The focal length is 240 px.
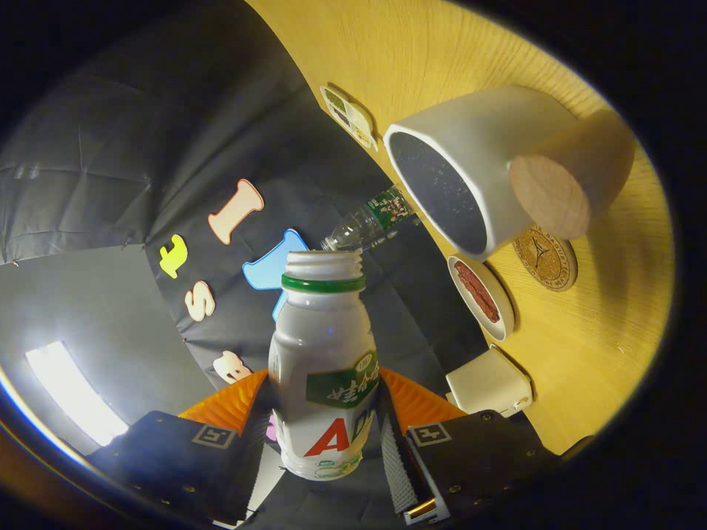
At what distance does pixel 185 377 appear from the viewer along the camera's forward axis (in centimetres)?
110.8

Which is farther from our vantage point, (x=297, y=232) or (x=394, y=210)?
(x=297, y=232)

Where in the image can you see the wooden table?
(585, 346)

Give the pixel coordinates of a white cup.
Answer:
(474,169)

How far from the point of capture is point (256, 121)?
0.696 m

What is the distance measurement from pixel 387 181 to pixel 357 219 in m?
0.447

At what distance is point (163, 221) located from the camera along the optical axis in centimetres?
94.2

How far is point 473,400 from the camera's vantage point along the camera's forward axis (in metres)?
0.373

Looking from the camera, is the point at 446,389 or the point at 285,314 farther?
the point at 446,389

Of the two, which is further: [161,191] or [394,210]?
[161,191]

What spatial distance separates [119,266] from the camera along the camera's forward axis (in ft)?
3.566

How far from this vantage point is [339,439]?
3.72 inches

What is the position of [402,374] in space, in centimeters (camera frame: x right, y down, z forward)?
(18.6, 44.4, 77.2)

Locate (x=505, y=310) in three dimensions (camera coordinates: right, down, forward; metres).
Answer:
(0.209, 0.067, 0.277)

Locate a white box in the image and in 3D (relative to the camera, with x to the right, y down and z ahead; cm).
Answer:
(487, 383), at (29.6, 27.9, 39.6)

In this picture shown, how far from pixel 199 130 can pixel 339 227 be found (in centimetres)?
82.3

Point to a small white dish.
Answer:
(482, 297)

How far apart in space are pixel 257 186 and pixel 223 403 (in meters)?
0.911

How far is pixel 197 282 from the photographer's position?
96.6cm

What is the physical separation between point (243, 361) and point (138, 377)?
106.2 cm

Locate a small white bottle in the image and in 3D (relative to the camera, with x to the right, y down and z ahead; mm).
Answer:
(323, 361), at (-12, 46, 94)

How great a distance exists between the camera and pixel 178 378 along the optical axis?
3.653ft

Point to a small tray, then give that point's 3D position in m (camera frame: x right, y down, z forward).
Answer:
(349,115), at (0.002, -0.341, 0.395)
